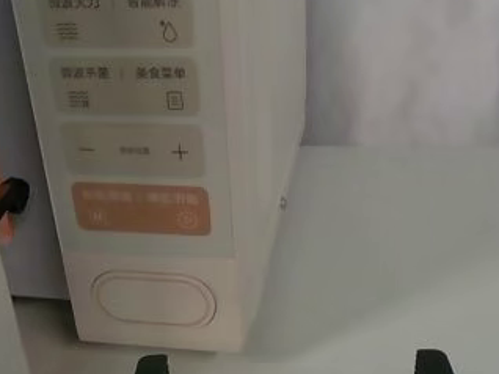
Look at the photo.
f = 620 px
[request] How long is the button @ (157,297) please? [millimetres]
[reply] 55 millimetres, roughly.
